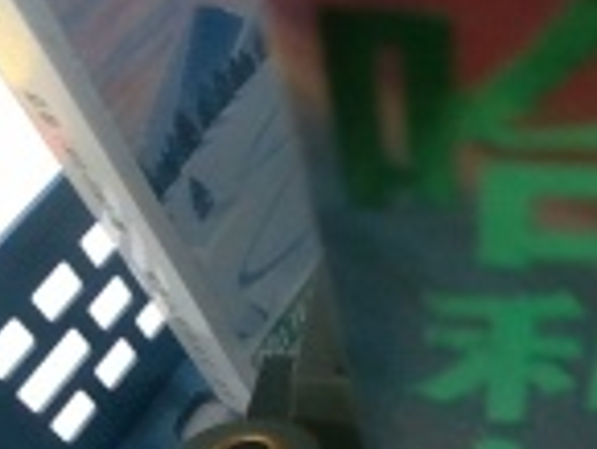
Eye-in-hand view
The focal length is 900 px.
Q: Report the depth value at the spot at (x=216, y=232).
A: About 20.7 cm
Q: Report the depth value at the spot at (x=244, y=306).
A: About 22.5 cm
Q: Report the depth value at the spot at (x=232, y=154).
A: About 20.2 cm
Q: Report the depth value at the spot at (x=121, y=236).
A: About 19.6 cm
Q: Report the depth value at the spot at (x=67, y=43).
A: About 15.6 cm
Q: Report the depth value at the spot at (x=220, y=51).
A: About 18.8 cm
